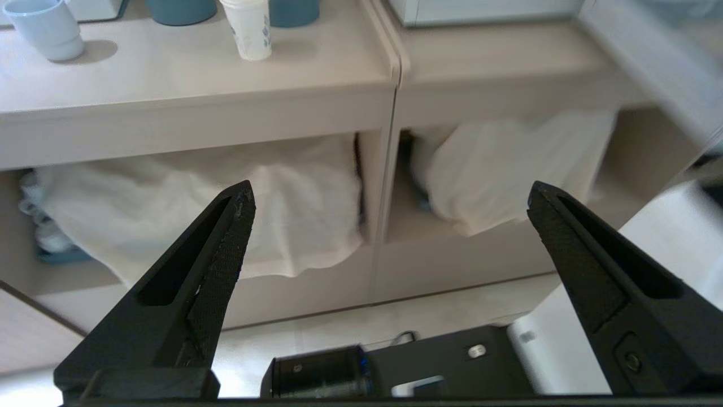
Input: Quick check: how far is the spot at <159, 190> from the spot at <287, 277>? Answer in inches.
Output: 14.8 in
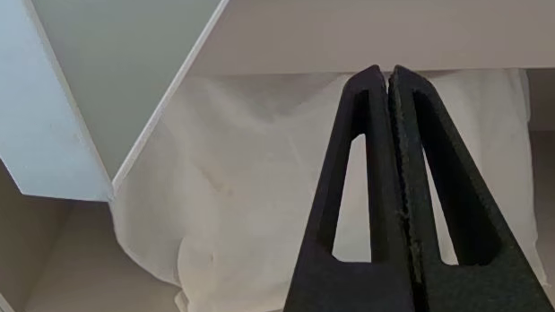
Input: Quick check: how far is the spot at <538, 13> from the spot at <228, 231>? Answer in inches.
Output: 18.1 in
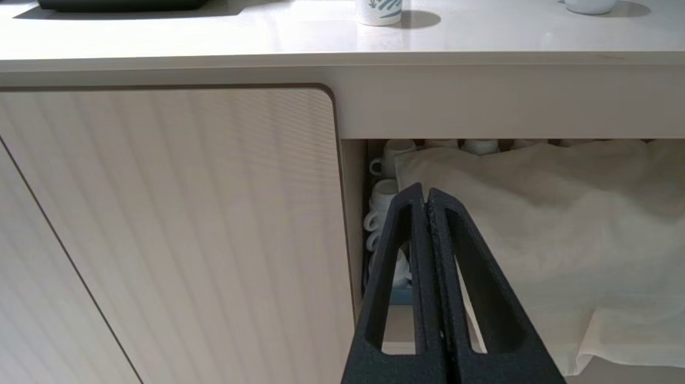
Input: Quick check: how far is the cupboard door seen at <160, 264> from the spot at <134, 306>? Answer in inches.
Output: 4.6 in
